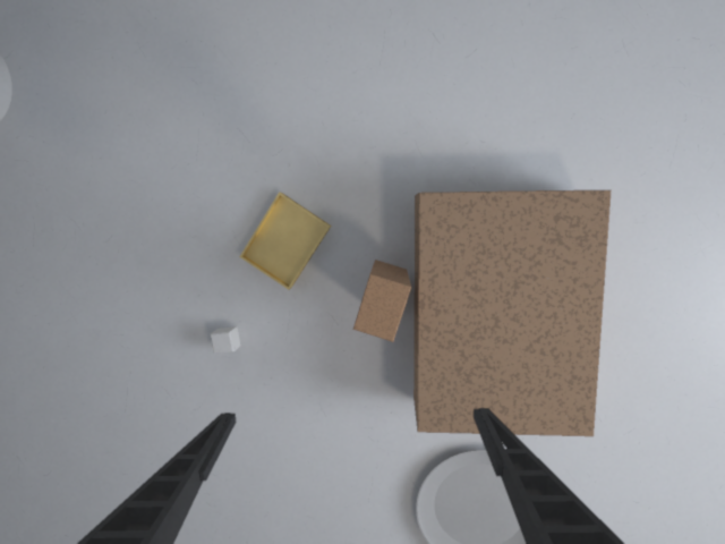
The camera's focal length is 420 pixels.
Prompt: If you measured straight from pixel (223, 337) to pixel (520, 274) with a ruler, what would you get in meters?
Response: 0.28

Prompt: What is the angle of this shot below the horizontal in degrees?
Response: 81

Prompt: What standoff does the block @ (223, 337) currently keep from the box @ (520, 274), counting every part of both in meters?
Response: 0.17

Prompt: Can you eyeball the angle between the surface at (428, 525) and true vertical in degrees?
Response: 68

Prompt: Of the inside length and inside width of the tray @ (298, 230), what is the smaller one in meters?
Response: 0.05

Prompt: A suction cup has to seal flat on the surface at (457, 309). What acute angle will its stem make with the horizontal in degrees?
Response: 90

